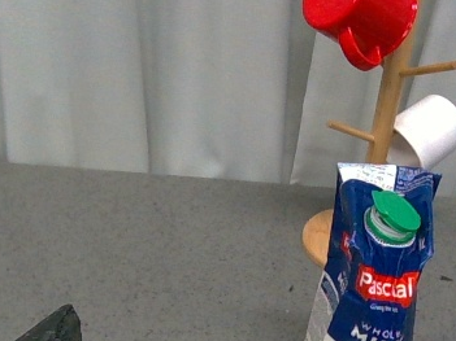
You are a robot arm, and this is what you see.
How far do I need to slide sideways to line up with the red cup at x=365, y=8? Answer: 8.4 centimetres to the right
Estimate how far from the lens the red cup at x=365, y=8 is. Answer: 40.1 centimetres
